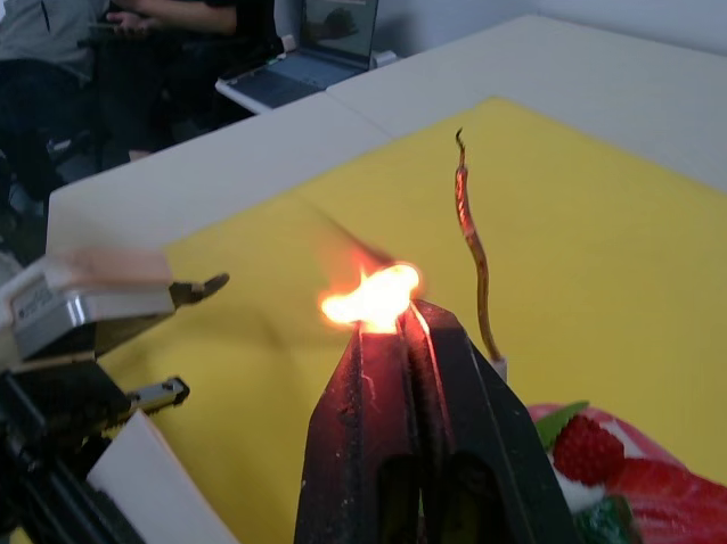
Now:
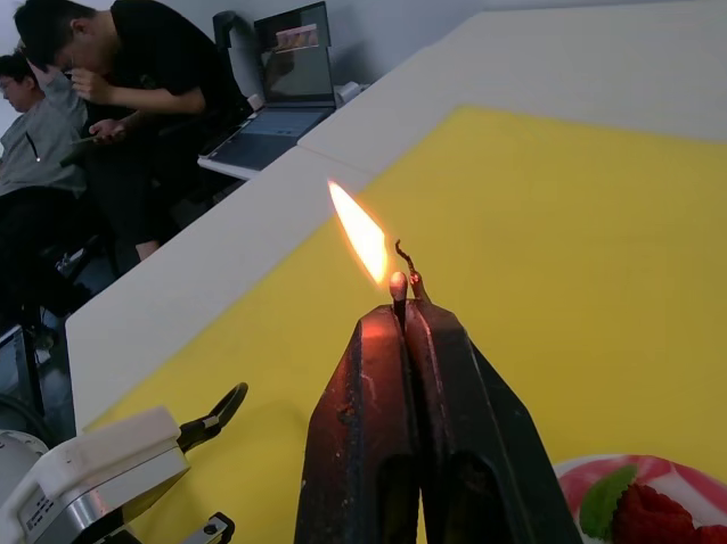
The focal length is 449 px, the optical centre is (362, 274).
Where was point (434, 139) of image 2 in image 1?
[459, 120]
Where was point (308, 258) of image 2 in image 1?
[311, 195]
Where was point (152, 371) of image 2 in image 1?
hidden
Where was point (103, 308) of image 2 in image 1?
[94, 191]
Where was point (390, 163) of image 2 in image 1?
[411, 131]
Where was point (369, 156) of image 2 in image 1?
[393, 119]
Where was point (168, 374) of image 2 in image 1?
hidden
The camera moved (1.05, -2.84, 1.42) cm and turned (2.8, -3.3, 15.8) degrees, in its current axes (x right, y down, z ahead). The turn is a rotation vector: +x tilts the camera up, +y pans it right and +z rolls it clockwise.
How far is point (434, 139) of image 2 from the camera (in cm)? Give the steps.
Match in image 1: (459, 120)
Lens distortion: small
With the camera's turn undone = (459, 120) rotated by (-2.8, 3.3, -15.8) degrees = (442, 118)
Shift in y = 118 - 139 = -21 px
Pixels from centre = 118 - 274 = -156 px
Depth = (focal length × move down - pixels from centre × move ahead) / shift = (449 × (-2.84) - (-156) × 1.42) / (-21) = (-1275.16 - (-221.52)) / (-21) = -1053.64 / (-21) = 50.2 cm
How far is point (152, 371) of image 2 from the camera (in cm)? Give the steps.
Match in image 1: hidden, so can't triangulate
Depth ≈ 40.8 cm
